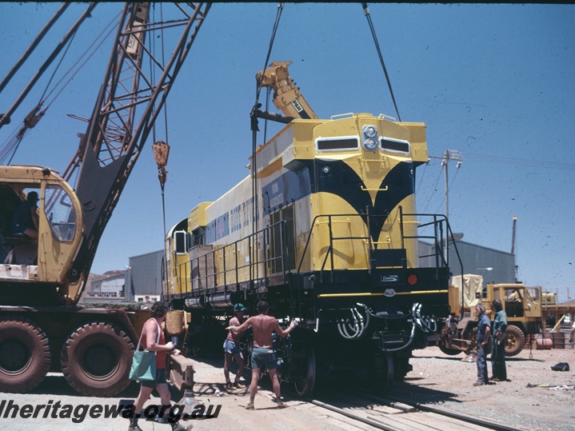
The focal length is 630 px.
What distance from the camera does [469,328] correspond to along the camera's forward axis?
65.0 feet

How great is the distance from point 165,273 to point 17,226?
12.7 metres

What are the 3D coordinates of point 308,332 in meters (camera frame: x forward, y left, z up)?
(10.67, -0.35, -1.97)

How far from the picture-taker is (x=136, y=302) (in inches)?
1940

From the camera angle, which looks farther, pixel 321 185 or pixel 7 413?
pixel 321 185

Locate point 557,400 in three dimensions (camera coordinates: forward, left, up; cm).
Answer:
(1089, -462, -317)

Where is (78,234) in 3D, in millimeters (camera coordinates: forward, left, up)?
(10714, 3566, -328)

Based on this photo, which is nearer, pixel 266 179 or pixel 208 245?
pixel 266 179

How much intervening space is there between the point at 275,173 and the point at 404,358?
4.41 metres

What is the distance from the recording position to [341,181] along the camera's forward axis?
430 inches

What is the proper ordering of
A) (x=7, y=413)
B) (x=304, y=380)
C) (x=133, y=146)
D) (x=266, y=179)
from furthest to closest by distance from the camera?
(x=133, y=146) → (x=266, y=179) → (x=304, y=380) → (x=7, y=413)

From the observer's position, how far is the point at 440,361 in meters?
18.0

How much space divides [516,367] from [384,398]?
769 cm

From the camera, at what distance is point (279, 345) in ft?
35.7

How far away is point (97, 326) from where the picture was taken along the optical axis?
10.4 metres

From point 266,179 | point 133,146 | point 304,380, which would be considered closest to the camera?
point 304,380

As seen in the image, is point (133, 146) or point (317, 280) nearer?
point (317, 280)

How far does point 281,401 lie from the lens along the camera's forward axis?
10102mm

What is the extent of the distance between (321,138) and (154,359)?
4937 mm

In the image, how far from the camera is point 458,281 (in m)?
28.6

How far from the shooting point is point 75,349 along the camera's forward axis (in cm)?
1023

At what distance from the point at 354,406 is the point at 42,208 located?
6.07 metres

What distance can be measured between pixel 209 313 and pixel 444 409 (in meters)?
9.56
